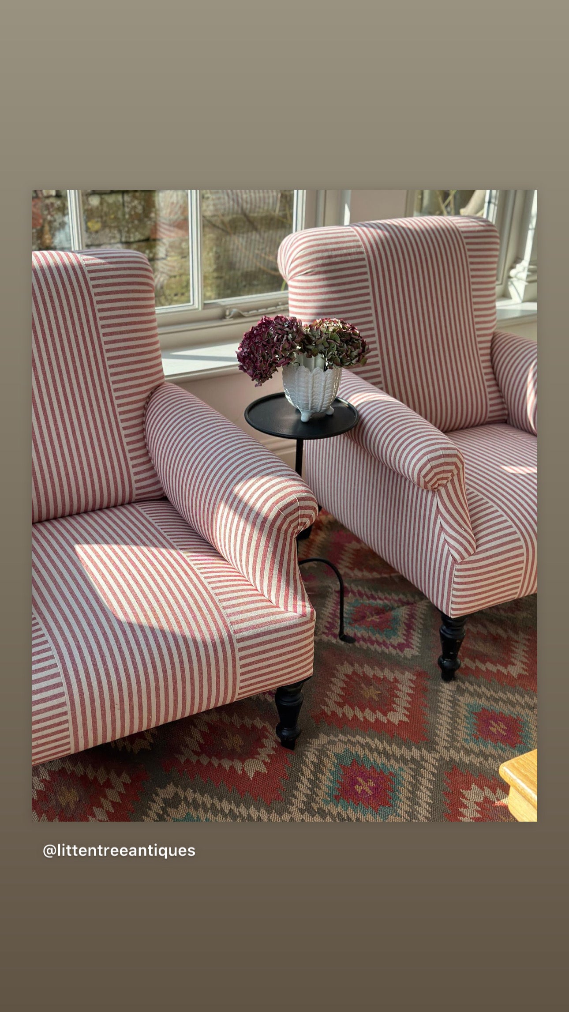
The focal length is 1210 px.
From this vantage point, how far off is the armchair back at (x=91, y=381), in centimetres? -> 263.6 centimetres, roughly.
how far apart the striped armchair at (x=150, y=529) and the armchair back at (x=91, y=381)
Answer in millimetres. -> Around 363 millimetres.
